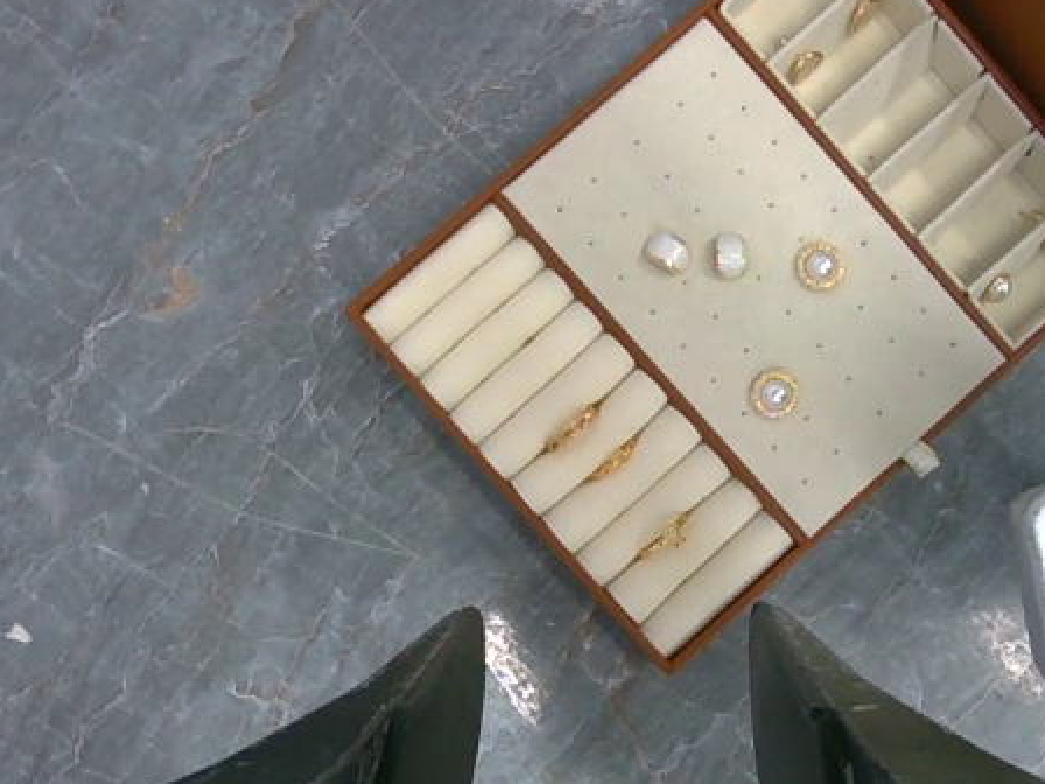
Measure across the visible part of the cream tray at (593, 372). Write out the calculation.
Actual span ≈ 21.0 cm
Opposite edges: (507, 493), (994, 68)
Apparent span = √((994 − 507)² + (493 − 68)²) = 646 px
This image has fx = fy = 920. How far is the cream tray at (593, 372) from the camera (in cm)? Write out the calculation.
Distance = focal length × actual span / apparent span = 920 × 21.0 / 646 = 29.9 cm
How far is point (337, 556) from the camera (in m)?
0.31
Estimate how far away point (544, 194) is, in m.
0.29
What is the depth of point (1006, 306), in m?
0.31
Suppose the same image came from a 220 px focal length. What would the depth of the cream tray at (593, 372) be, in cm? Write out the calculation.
Distance = focal length × actual span / apparent span = 220 × 21.0 / 646 = 7.2 cm
